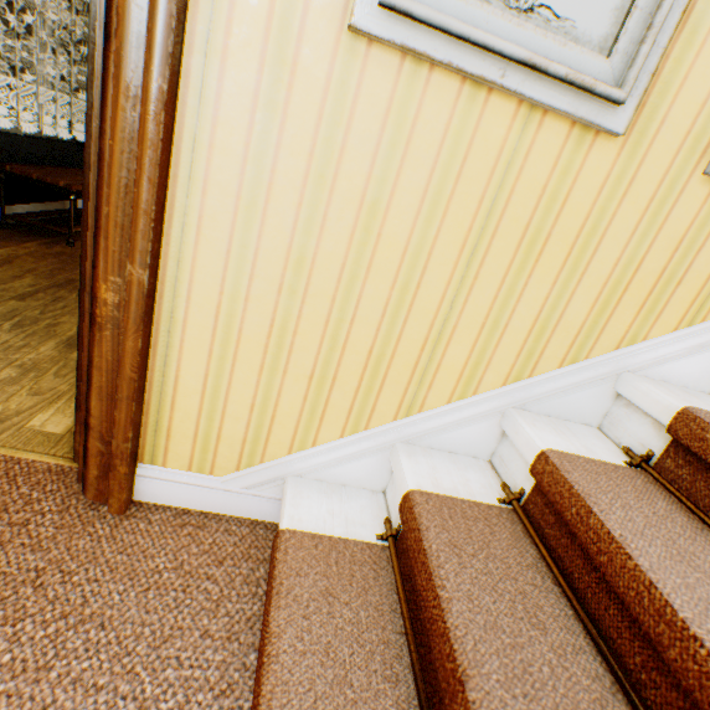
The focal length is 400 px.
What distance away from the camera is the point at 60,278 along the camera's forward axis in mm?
2979

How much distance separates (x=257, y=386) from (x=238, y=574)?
617mm

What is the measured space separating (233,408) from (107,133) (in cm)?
83

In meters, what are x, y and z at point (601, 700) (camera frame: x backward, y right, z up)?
(-0.77, 0.48, -0.67)

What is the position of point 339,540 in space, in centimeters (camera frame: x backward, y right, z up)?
(-123, -5, -58)

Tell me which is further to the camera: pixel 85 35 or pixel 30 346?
pixel 85 35

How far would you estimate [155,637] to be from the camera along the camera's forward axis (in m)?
1.06

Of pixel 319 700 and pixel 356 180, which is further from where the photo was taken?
pixel 356 180

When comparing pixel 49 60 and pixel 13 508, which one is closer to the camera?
pixel 13 508

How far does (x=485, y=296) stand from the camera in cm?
124

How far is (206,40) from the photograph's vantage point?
929mm

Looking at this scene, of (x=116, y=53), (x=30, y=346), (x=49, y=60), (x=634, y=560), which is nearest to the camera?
(x=634, y=560)

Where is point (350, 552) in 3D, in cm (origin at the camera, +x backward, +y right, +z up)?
(-120, -1, -60)

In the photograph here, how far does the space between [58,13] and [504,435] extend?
5613mm

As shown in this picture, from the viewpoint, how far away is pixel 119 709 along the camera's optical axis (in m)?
0.91

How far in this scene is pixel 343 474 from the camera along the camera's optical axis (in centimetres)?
146

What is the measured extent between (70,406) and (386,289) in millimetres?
1544

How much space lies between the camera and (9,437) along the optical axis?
1.51 meters

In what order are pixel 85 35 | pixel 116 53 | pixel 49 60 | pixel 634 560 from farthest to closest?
pixel 85 35, pixel 49 60, pixel 116 53, pixel 634 560

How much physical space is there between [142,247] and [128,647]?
40.9 inches

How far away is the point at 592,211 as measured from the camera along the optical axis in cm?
116

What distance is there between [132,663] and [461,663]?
824 millimetres

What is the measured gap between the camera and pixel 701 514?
1.05 meters
